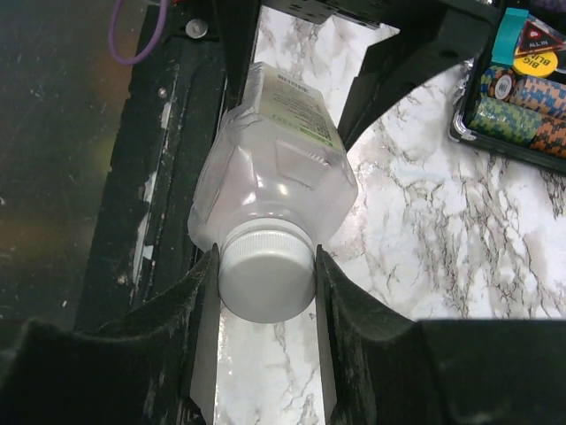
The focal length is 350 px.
the white cap at pixel [266, 283] width (m) ... 0.036
the white cap at pixel [266, 283] or the barcode at pixel [297, 86] farther away ... barcode
measured depth of the bottle at pixel [276, 192] (m) ... 0.154
